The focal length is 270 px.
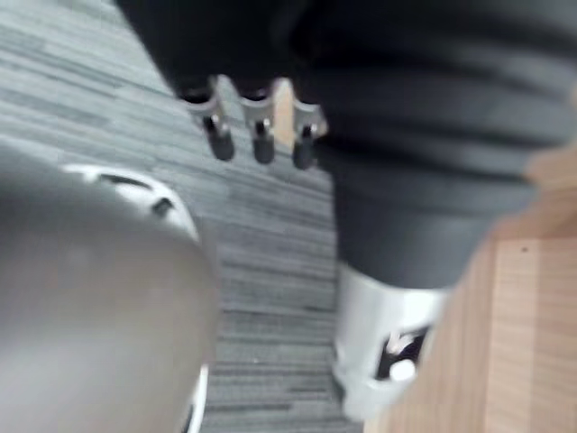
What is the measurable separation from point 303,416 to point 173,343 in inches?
25.90

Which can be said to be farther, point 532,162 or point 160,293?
point 532,162

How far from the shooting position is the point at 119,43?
1.764ft

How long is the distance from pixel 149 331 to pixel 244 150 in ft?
1.844

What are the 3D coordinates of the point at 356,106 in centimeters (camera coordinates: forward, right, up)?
(4.5, 1.0, 1.9)

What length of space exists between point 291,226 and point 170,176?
0.281 metres

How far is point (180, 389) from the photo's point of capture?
116 millimetres

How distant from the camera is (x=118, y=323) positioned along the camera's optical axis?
85mm

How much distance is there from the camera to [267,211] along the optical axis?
62.7cm

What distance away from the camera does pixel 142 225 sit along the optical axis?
0.108m

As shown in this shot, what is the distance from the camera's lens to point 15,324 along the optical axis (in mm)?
62

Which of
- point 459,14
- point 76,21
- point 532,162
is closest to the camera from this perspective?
point 459,14

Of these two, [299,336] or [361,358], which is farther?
[299,336]

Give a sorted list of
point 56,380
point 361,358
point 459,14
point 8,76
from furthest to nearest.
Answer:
1. point 8,76
2. point 361,358
3. point 56,380
4. point 459,14

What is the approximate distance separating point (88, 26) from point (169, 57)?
0.663 meters

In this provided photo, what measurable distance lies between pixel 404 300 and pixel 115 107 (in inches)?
25.19

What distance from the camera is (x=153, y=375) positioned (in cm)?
9.9

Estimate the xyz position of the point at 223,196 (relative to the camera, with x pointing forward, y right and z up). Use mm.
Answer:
(591, -157, 57)

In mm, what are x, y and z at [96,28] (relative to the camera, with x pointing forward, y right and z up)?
(523, -384, 372)

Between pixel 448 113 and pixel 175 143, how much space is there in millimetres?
605

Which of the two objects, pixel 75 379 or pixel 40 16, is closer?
pixel 75 379

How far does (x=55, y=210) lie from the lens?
0.253ft

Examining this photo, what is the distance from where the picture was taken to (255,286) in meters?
0.606
